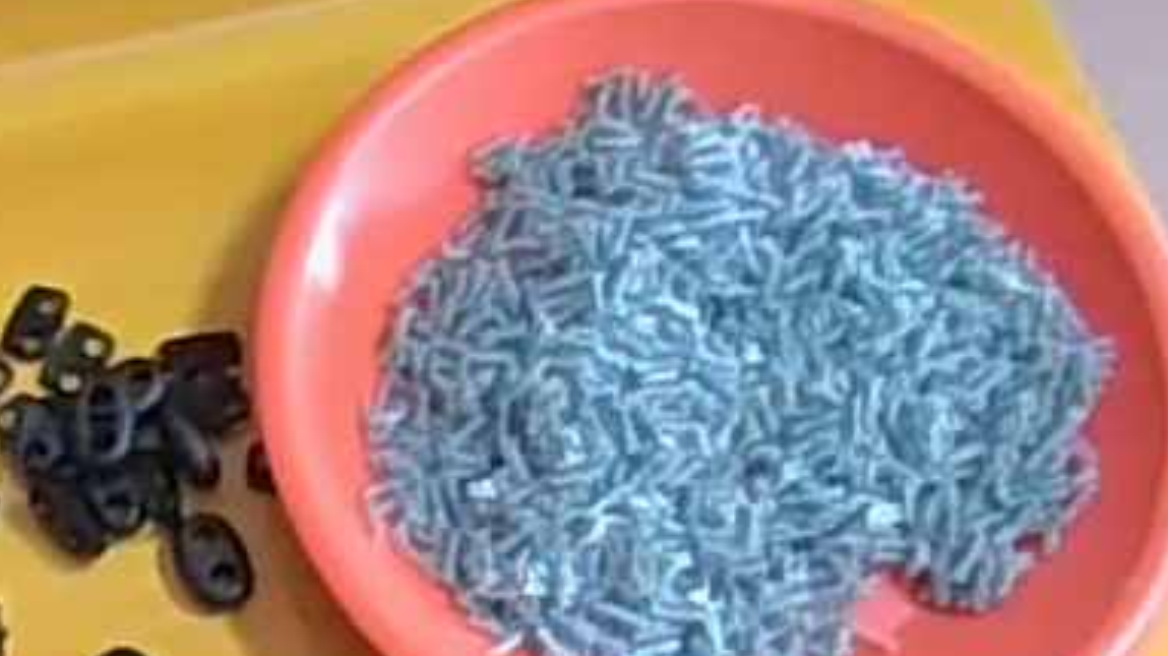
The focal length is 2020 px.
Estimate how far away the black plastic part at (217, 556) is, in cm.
43.5
